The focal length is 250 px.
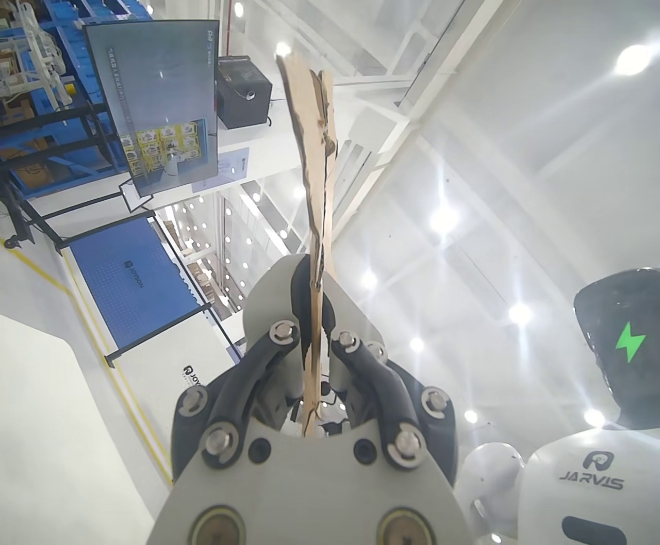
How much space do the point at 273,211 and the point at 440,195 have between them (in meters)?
3.547

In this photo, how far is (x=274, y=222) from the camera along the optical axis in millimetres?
5821

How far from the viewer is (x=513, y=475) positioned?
0.388 metres

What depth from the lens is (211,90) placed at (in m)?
1.862

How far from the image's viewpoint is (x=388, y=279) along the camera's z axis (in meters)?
5.215

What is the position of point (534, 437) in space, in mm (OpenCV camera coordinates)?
(3632, 2653, 3774)

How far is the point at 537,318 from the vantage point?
3.498 meters

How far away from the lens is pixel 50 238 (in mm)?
2532

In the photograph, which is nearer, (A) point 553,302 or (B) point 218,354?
(B) point 218,354

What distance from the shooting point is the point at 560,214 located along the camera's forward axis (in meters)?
3.060

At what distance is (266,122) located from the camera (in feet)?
11.147

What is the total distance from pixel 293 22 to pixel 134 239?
4.231m

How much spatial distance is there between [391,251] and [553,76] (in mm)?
3345

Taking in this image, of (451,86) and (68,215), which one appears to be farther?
(451,86)

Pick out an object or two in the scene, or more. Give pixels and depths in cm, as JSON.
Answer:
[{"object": "blue panel", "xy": [133, 279], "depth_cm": 281.4}, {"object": "dark screen", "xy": [155, 102], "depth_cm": 169.7}]

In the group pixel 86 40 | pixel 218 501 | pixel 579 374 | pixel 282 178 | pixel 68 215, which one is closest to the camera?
pixel 218 501

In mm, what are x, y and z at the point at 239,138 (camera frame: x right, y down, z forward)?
(-989, -1796, 3156)

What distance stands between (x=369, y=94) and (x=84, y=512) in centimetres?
523.8
